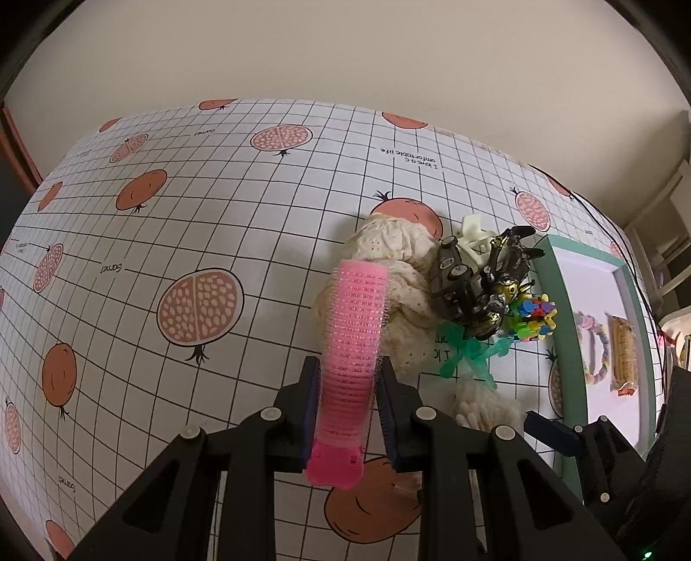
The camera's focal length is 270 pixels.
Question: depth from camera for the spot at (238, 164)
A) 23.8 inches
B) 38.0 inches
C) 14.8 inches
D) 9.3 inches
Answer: D) 9.3 inches

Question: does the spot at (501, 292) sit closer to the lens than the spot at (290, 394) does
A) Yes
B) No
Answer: B) No

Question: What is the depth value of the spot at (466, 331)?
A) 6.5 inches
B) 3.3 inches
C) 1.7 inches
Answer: A) 6.5 inches

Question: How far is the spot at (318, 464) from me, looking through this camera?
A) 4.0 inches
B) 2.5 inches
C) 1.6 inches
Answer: A) 4.0 inches

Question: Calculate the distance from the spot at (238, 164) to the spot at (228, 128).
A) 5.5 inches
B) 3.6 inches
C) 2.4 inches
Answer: B) 3.6 inches

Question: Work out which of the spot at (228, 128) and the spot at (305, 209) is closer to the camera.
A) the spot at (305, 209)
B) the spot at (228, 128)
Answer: A) the spot at (305, 209)

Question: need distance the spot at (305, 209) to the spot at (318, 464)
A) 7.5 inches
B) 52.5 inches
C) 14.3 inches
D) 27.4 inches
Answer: A) 7.5 inches

